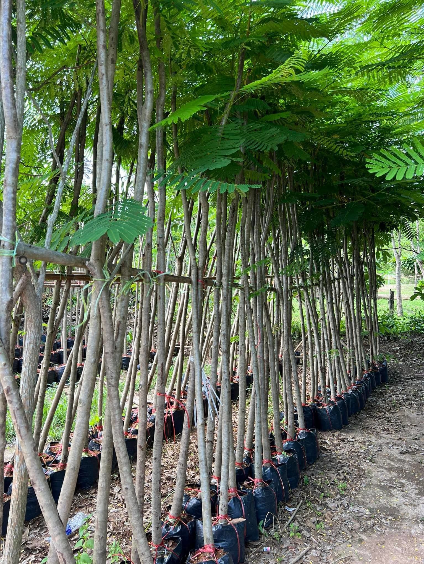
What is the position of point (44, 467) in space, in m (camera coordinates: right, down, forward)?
(-1.12, 1.24, 2.38)

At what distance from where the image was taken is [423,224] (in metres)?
11.9

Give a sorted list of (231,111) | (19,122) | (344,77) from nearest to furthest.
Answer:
(19,122)
(231,111)
(344,77)

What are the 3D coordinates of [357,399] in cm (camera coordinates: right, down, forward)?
(172, 139, 420)

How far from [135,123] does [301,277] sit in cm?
216

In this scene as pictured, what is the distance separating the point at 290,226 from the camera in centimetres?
323

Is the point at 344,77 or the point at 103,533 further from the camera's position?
the point at 344,77

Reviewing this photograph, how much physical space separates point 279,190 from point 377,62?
1.00 m

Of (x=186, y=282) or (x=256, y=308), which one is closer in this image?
(x=186, y=282)

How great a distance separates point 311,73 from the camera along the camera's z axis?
1.10m

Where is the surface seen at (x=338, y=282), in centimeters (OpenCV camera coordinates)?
(174, 1, 487)

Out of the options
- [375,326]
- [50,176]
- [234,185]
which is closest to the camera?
[234,185]

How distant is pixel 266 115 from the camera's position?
1.56m

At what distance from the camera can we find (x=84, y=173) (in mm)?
2115

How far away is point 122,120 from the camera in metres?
1.85

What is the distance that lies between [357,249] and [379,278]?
1.89 m

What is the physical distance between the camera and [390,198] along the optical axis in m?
3.11

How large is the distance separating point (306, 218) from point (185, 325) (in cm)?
152

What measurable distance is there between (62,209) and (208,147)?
1794mm

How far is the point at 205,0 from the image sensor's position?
1107 mm

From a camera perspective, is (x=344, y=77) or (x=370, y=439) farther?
(x=370, y=439)

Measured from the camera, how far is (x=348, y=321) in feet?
15.8

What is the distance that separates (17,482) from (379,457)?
320 cm
